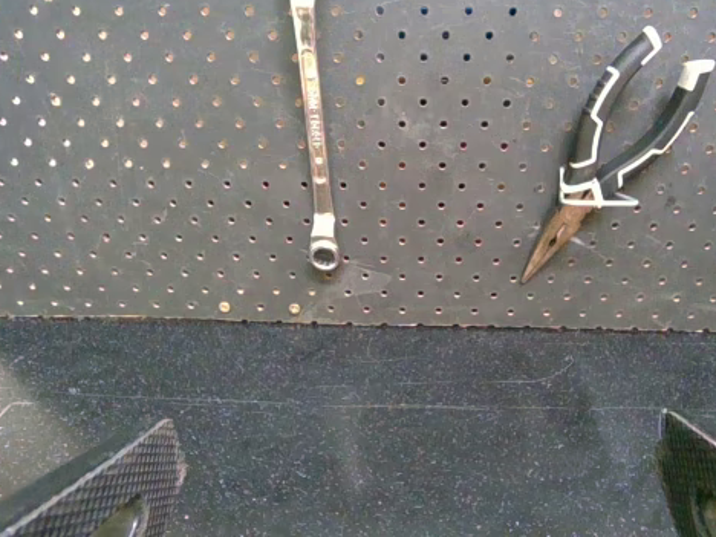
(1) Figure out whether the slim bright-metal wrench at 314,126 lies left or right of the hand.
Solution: My answer: left.
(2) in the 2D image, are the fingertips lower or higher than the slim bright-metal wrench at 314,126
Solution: The fingertips are lower in the 2D image.
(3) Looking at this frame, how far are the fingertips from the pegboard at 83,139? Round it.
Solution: approx 33 cm
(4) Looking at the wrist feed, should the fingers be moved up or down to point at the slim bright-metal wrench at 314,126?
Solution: It has to go up to point at the slim bright-metal wrench at 314,126.
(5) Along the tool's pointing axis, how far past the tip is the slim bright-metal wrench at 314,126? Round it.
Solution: About 23 cm, forward only.
